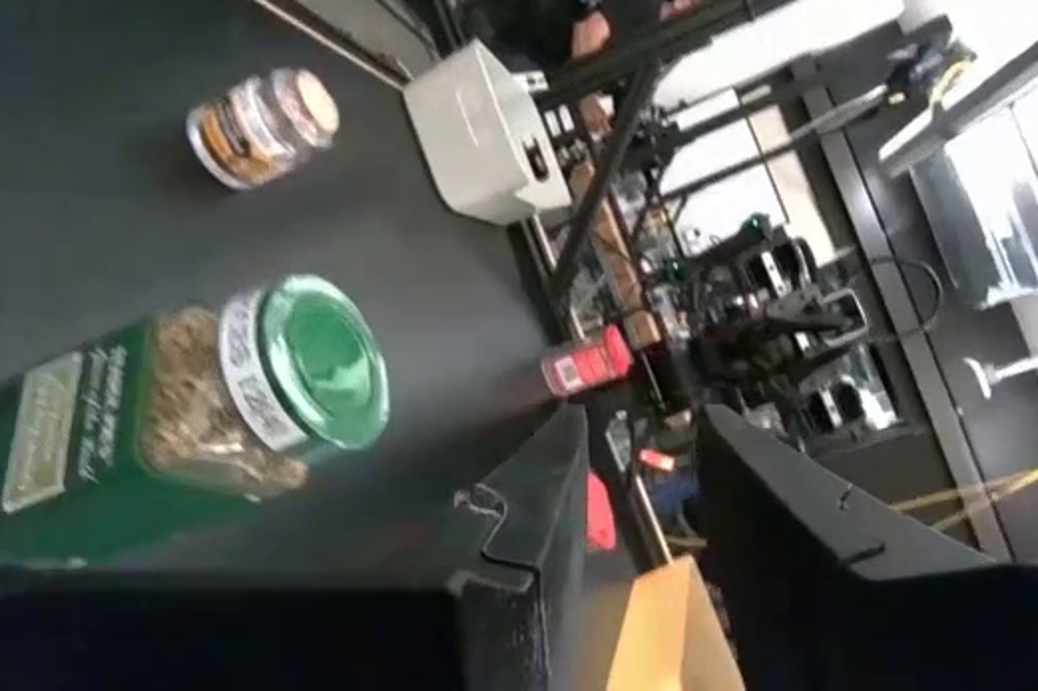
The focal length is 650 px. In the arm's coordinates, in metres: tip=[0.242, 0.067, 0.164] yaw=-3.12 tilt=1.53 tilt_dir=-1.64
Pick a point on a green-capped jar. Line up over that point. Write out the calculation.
Green-capped jar: pixel (174, 423)
Where the gripper would land: left of the picture
Error right in the picture ≈ -0.025 m (as if seen from straight overhead; perspective puts the point's pixel right of the landing spot)
Error up in the picture ≈ 0.028 m
Picture right, in the arm's axes = (cos(yaw), sin(yaw)) = (cos(-3.12), sin(-3.12)) = (-1.000, -0.022)
Picture up, in the arm's axes = (-sin(yaw), cos(yaw)) = (0.022, -1.000)
Move = error right × picture right + error up × picture up = -0.025 × (-1.000, -0.022) + 0.028 × (0.022, -1.000) = (0.026, -0.027) m
Target = tip + move = (0.242, 0.067) + (0.026, -0.027) = (0.268, 0.040) m
Distance to move = √(0.026² + (-0.027)²) = 0.037 m
Lined up before moving (within 0.02 m)? 0.037 ≥ 0.02, so no
